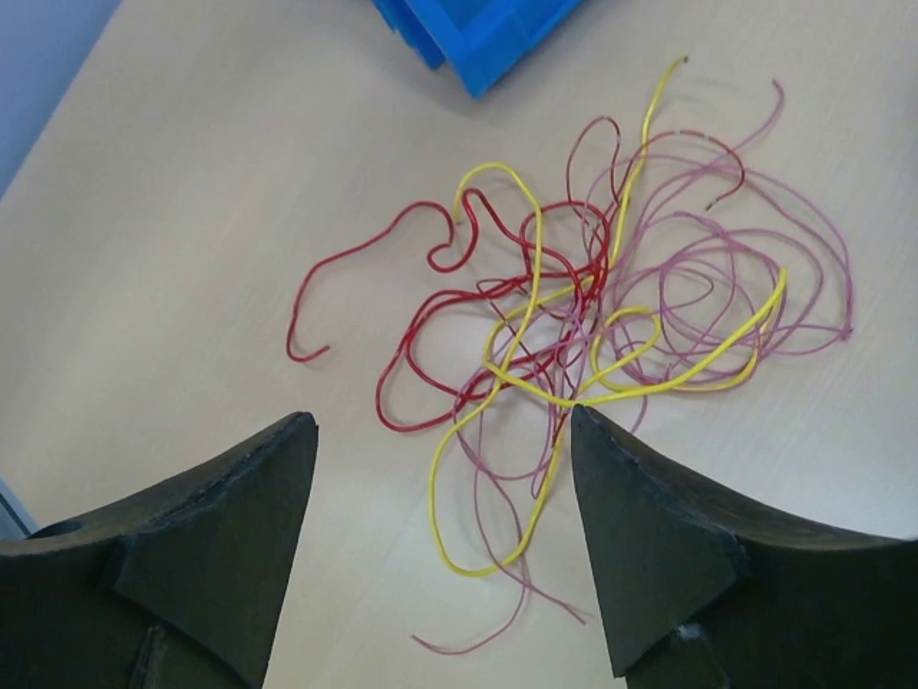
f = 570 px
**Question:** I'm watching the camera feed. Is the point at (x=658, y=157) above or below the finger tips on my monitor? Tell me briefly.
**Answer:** In the picture, the point at (x=658, y=157) is above the finger tips.

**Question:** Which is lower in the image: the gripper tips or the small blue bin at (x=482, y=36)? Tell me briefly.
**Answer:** In the image, the gripper tips appear lower than the small blue bin at (x=482, y=36).

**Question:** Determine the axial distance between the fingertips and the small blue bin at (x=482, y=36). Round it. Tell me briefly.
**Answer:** 9 inches or so.

